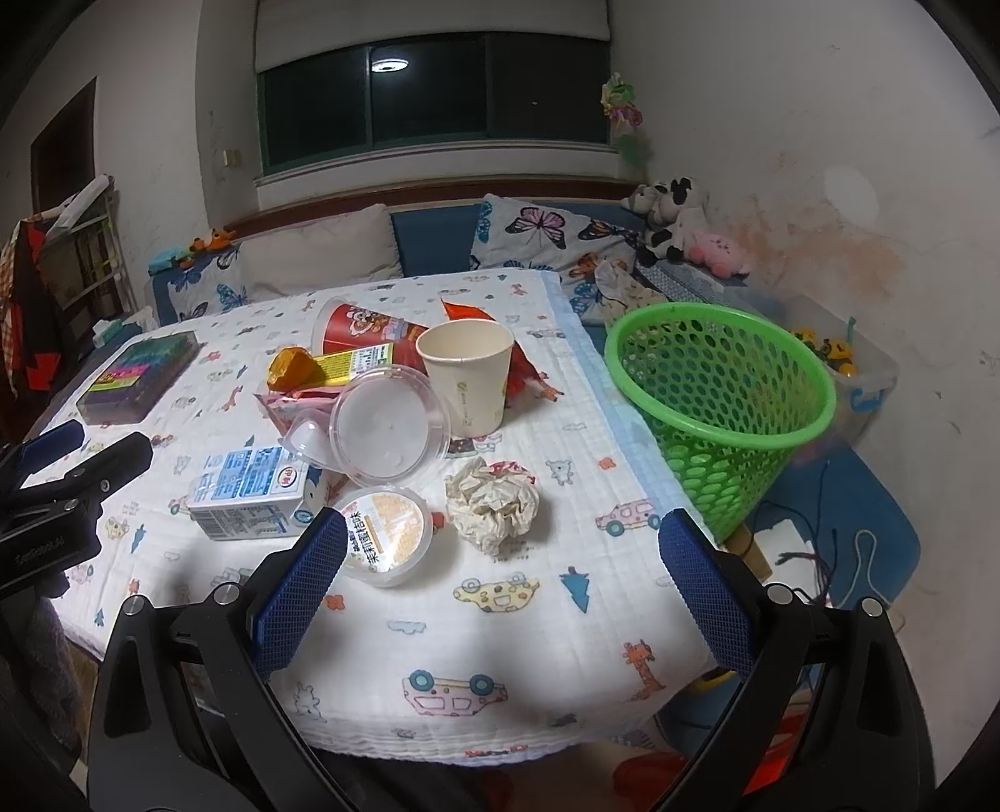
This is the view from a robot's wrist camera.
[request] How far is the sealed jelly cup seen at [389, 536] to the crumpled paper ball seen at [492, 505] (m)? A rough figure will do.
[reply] 0.07
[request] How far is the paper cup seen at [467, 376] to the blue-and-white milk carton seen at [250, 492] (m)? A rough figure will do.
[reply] 0.18
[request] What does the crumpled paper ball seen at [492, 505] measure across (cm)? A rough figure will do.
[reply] 6
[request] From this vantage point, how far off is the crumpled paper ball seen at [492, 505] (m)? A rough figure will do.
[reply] 0.21
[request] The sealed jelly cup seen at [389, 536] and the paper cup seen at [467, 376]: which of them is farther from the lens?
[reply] paper cup
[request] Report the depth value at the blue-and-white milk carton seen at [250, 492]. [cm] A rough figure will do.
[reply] 22
